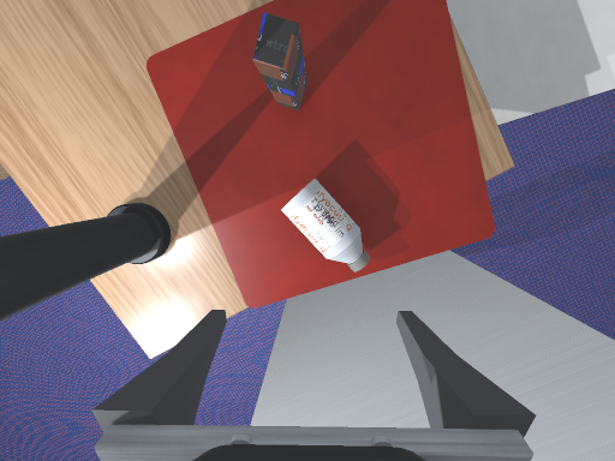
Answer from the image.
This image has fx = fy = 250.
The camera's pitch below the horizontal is 78°.
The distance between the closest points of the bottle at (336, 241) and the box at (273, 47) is 9.1 cm.
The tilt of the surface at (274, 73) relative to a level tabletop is 90°.
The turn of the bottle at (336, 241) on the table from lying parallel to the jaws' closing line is 48°.
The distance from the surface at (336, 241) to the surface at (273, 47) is 20.2 cm.
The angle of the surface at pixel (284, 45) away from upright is 90°.
